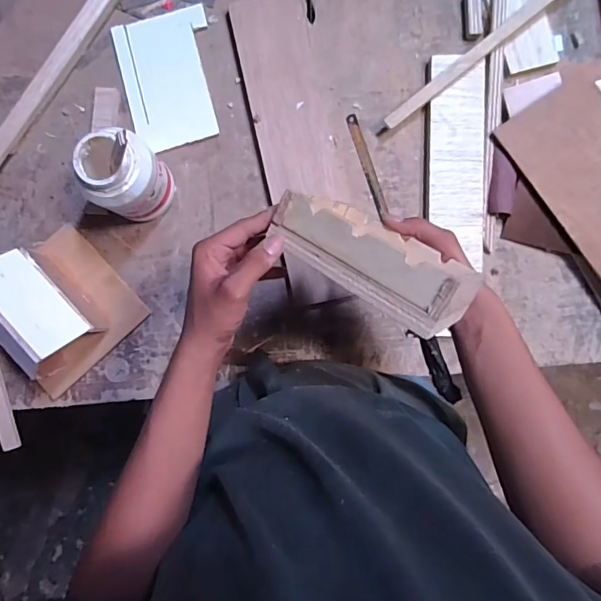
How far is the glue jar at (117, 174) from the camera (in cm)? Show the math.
Endpoints: (73, 174), (172, 174)
Actual span ≈ 12.7 cm
Span in the image = 172 − 73 = 99 px
Focal length ≈ 440 px
Depth = focal length × actual span / span in the image = 440 × 12.7 / 99 = 56.4 cm
